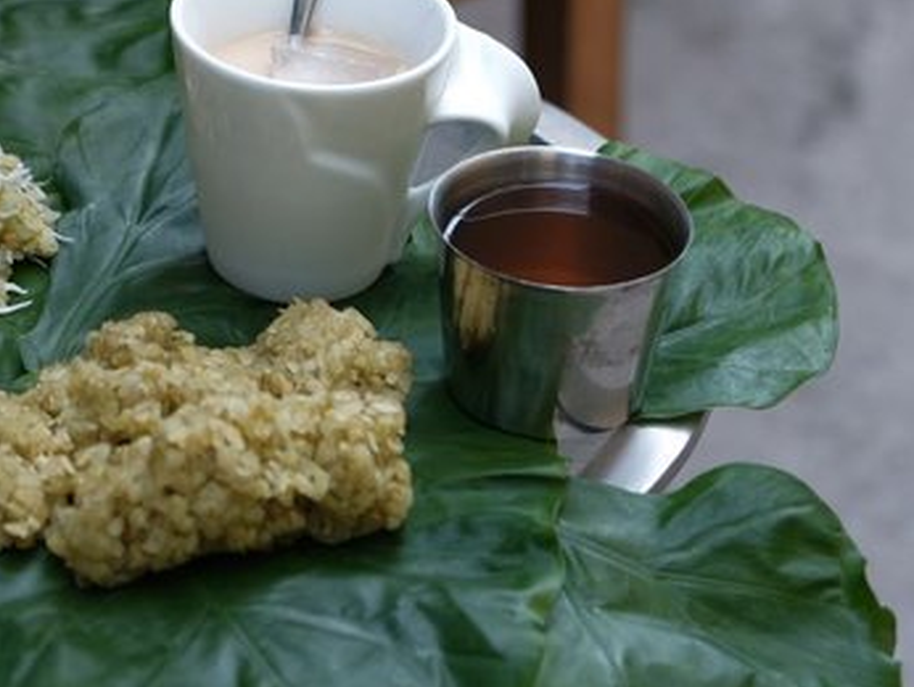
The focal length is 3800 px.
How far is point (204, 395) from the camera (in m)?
0.961
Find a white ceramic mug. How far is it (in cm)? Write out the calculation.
Pixel: (328, 138)
Edge pixels: (204, 241), (450, 3)
Size in the image = √((450 - 204)² + (241 - 3)²) = 342 px
Physical size ≈ 9.3 cm
Distance from the camera = focal length × physical size / size in the image = 3800 × 9.3 / 342 = 103.3 cm
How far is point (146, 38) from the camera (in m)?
1.164
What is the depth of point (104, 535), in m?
0.946
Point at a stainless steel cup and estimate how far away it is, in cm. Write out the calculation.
Pixel: (556, 286)
Edge pixels: (540, 437), (566, 149)
Size in the image = √((566 - 540)² + (437 - 149)²) = 289 px
Physical size ≈ 7.7 cm
Distance from the camera = focal length × physical size / size in the image = 3800 × 7.7 / 289 = 101.2 cm
